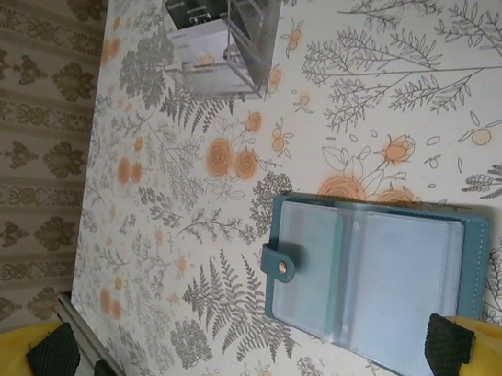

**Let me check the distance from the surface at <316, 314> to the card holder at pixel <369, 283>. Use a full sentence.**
The surface at <316, 314> and the card holder at pixel <369, 283> are 1.9 inches apart.

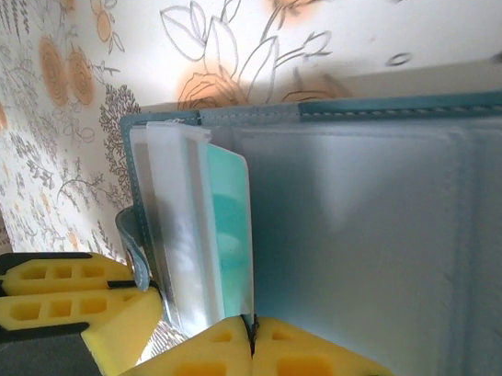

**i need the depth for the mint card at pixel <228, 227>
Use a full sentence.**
Along the camera's viewing axis, the mint card at pixel <228, 227> is 4.4 inches out.

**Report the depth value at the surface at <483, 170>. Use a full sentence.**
The camera sees the surface at <483, 170> at a depth of 2.6 inches.

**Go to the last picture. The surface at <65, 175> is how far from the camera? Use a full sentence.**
From the lens, the surface at <65, 175> is about 9.8 inches away.

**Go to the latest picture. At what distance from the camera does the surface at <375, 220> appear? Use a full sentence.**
Along the camera's viewing axis, the surface at <375, 220> is 3.3 inches out.

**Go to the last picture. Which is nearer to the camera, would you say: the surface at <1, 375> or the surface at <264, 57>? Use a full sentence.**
The surface at <1, 375> and the surface at <264, 57> differ in depth, and the closer of them is the surface at <264, 57>.

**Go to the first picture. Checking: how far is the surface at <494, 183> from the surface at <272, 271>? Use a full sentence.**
As the crow flies, the surface at <494, 183> to the surface at <272, 271> is 6.2 inches.

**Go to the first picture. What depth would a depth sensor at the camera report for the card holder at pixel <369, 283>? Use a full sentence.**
The z-distance from the camera to the card holder at pixel <369, 283> is 9.2 inches.

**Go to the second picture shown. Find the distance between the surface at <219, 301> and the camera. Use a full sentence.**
The surface at <219, 301> lies at roughly 5.1 inches from the camera.

